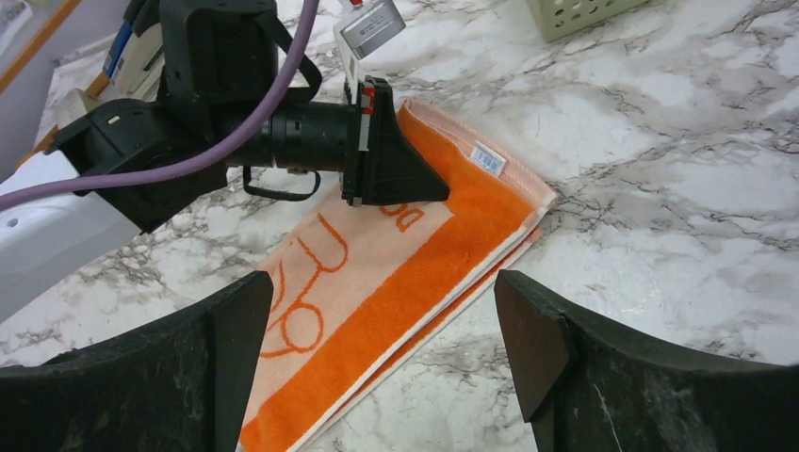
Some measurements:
[request] Please determine the vector pointing from the gripper's fingertips to the small white tag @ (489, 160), with components in mm along the camera axes (x right, y down, z forward).
[reply] [83, -79, 212]
